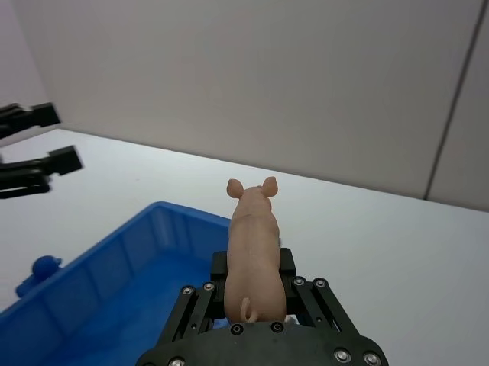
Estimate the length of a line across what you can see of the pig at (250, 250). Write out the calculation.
Actual size ≈ 2.6 cm
Opposite edges: (228, 251), (279, 249)
Apparent size = √((279 − 228)² + (251 − 249)²) = 51 px
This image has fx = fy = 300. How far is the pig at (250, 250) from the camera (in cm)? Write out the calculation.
Depth = focal length × actual size / apparent size = 300 × 2.6 / 51 = 15.3 cm
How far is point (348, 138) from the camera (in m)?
0.51
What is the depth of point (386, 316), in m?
0.31
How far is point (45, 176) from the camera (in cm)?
20.9
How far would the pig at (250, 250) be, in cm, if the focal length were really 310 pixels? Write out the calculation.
Depth = focal length × actual size / apparent size = 310 × 2.6 / 51 = 15.8 cm
